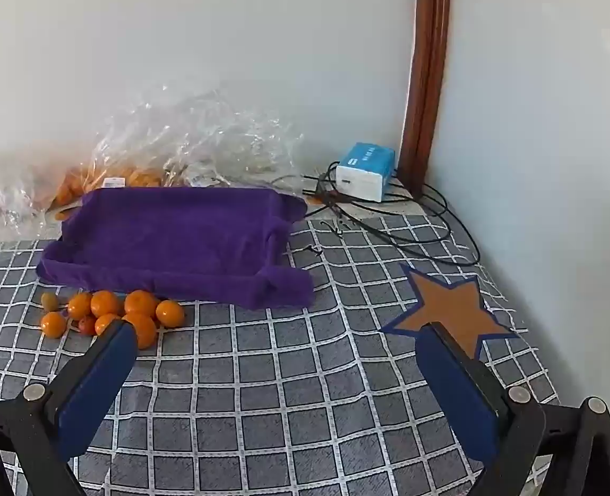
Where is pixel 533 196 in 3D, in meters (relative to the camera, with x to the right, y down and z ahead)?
(0.347, -0.071, 0.400)

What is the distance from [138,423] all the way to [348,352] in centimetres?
22.3

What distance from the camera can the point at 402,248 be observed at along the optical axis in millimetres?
486

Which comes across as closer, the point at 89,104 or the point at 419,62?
the point at 89,104

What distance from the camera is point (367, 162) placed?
1.907 feet

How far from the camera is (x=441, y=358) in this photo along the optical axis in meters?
0.10

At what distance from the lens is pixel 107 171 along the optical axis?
539 millimetres

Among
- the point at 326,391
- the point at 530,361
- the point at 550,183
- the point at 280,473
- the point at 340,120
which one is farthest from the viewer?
the point at 340,120

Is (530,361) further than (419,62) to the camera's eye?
No

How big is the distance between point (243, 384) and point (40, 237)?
17.03 inches

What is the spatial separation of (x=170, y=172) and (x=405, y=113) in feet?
1.72

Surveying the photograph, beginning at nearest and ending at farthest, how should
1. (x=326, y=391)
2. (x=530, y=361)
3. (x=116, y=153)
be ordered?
(x=326, y=391) < (x=530, y=361) < (x=116, y=153)

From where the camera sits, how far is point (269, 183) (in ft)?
1.94

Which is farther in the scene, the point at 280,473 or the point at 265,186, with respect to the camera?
the point at 265,186

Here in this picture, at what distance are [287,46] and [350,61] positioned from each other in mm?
132

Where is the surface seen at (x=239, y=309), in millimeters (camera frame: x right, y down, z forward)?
(-76, 73, 378)

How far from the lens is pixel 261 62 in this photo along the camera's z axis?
21.84 inches

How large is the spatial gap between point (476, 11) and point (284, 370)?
2.114 feet

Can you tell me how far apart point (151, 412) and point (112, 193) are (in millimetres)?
397

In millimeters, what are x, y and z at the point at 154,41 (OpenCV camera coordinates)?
(-278, -388, 478)

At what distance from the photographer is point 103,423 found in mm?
242

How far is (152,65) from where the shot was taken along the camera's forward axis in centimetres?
50.6

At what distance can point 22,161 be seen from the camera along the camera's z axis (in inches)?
20.95
